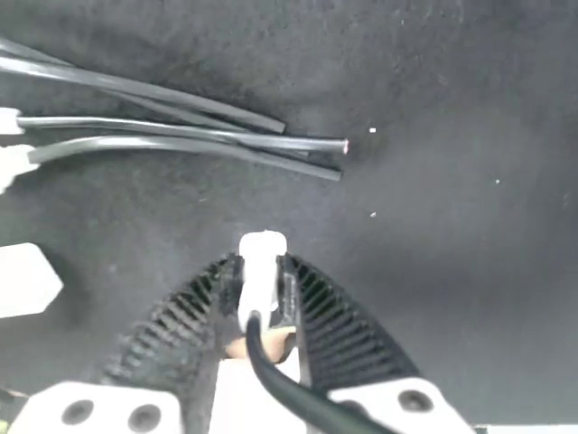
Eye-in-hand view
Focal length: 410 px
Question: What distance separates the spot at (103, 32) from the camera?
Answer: Somewhere near 14.7cm.

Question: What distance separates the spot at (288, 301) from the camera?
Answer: Somewhere near 11.8cm.

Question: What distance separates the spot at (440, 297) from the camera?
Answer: Somewhere near 19.9cm.

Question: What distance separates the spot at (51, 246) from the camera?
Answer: Somewhere near 19.5cm.

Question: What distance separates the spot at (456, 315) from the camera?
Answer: Somewhere near 20.4cm.

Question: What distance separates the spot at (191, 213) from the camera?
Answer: Somewhere near 18.2cm.

